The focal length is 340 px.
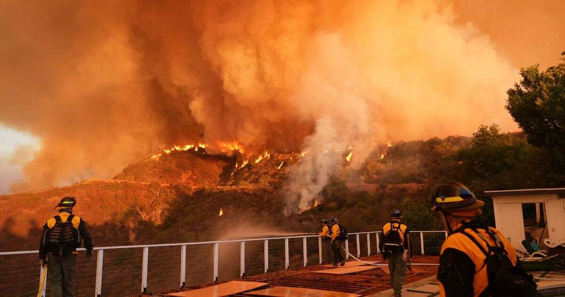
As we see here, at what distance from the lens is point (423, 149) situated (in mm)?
55094

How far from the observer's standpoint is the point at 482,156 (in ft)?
111

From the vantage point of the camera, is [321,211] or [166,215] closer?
[321,211]

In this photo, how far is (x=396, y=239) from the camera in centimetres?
601

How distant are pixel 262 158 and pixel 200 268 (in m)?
44.7

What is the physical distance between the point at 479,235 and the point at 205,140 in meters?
77.1

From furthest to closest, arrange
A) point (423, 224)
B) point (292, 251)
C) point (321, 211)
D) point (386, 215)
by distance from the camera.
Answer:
point (321, 211)
point (386, 215)
point (292, 251)
point (423, 224)

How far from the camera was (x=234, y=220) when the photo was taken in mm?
40438

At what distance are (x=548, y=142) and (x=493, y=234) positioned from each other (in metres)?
21.8

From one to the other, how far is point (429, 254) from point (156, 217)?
37.6m

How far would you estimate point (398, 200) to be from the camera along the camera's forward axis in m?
34.6

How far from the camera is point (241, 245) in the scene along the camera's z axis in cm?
896

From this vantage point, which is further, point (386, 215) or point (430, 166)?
point (430, 166)

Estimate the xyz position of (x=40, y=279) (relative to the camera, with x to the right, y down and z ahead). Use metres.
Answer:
(-3.52, 1.91, 5.00)

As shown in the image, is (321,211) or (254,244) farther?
(321,211)

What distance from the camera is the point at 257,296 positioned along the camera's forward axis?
6.32 meters

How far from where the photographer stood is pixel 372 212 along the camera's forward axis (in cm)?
3147

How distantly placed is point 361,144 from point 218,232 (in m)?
23.3

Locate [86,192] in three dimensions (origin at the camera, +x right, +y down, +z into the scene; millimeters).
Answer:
(-28039, 6227, 49125)

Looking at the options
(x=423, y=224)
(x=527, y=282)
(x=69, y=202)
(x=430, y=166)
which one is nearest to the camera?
(x=527, y=282)

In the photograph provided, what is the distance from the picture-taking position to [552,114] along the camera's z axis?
1783 cm

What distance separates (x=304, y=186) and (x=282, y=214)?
5583 millimetres

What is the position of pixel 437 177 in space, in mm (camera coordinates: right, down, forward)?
(17751, 3313, 39312)
